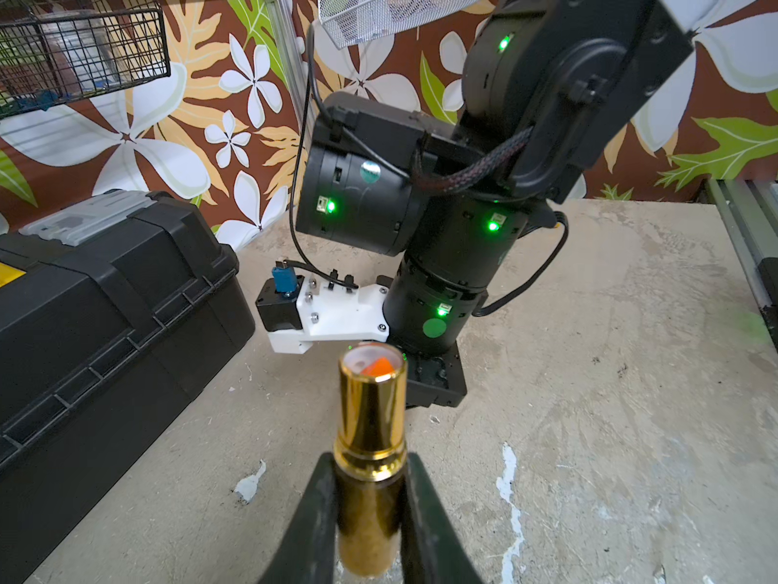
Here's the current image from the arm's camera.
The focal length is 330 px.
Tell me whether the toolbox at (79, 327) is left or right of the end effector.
left
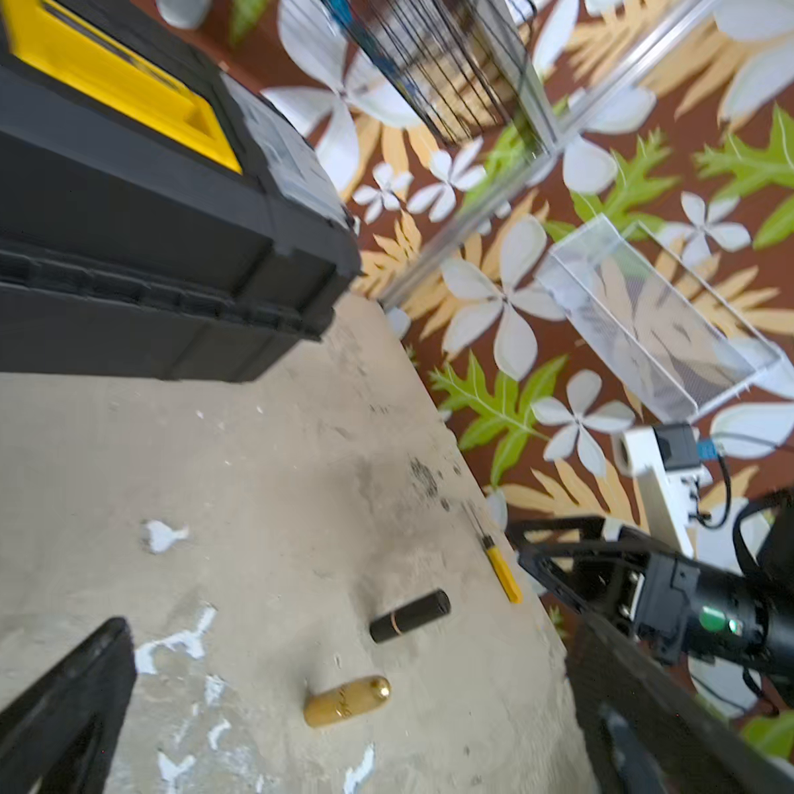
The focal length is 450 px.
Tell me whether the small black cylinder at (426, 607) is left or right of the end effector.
right
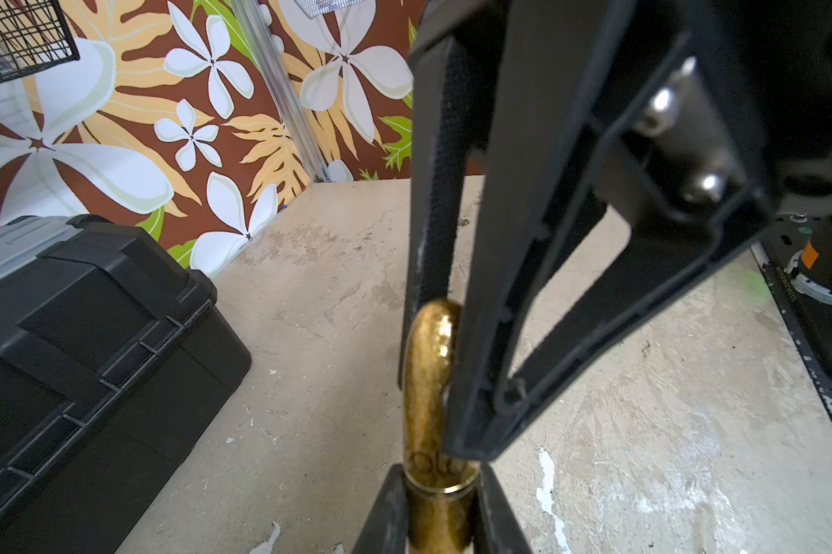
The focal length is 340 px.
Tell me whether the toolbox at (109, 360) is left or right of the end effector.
left
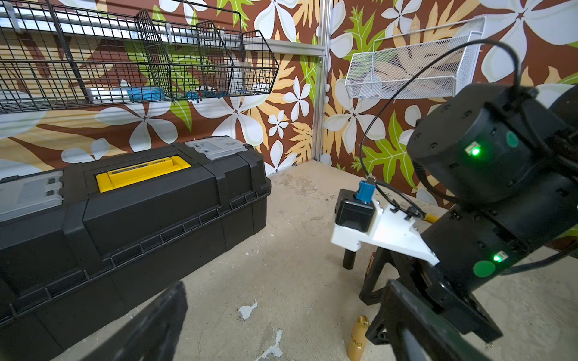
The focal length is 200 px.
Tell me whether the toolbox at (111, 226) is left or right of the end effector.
left
